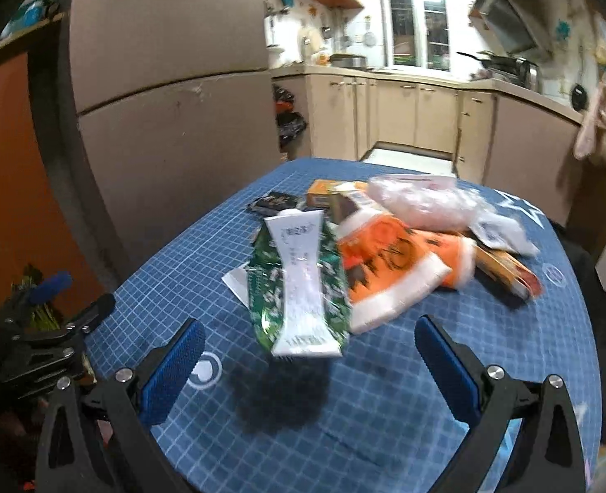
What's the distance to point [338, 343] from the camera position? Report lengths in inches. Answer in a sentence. In camera coordinates, point [338, 343] has a depth of 6.2 in.
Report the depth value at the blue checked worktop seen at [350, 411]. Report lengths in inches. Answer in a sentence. In camera coordinates, the blue checked worktop seen at [350, 411] has a depth of 5.9 in.
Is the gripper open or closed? The gripper is open, with its two fingers spread apart.
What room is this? It looks like a kitchen, with cabinets and a counter along the back.
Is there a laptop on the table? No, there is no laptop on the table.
